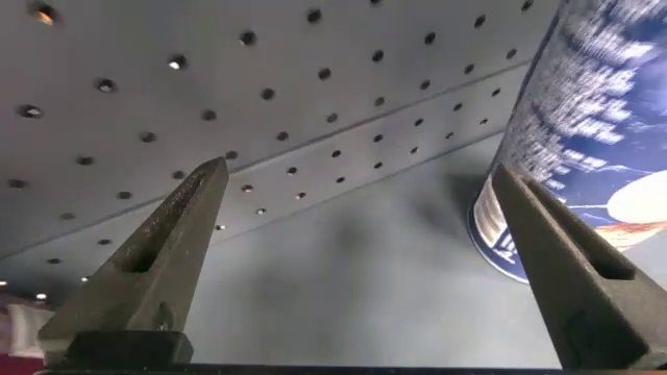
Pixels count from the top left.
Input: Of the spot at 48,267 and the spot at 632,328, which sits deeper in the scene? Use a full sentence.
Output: Between the spot at 48,267 and the spot at 632,328, the one lying at greater depth is the spot at 48,267.
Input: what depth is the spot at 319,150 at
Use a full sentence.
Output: The z-distance from the camera to the spot at 319,150 is 17.2 cm.
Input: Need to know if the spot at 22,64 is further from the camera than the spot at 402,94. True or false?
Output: false
